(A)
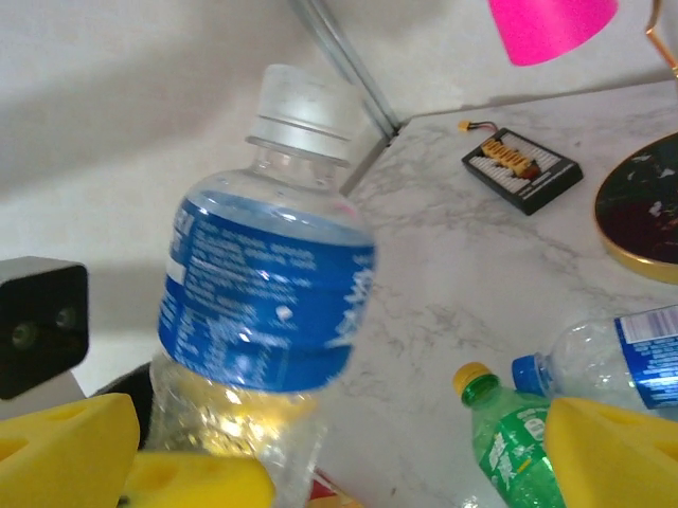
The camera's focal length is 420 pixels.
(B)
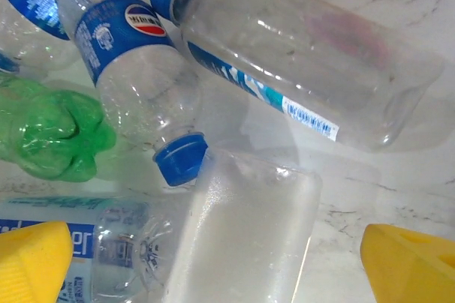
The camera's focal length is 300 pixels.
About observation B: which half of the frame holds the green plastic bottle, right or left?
left
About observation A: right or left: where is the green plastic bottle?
right
